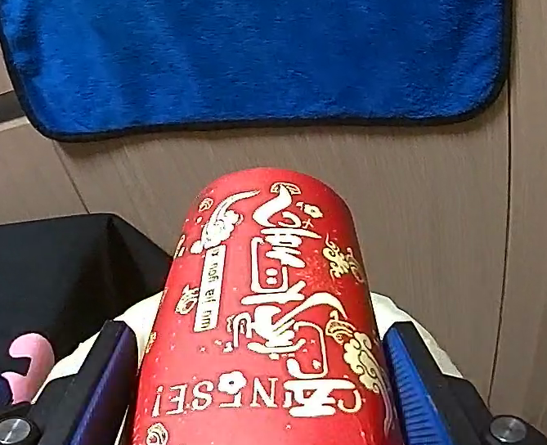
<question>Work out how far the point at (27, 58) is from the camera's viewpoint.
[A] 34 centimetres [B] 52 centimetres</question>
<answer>A</answer>
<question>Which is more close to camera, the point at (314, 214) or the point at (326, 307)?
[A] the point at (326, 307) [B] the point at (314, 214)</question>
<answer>A</answer>
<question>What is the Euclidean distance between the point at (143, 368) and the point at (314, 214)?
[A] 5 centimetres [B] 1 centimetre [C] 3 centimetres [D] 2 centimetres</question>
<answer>A</answer>
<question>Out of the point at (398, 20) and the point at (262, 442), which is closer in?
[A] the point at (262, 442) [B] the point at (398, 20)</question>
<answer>A</answer>
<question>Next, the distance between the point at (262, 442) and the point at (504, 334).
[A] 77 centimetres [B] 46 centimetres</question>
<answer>B</answer>
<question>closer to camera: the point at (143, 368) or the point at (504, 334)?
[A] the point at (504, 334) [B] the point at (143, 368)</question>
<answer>B</answer>
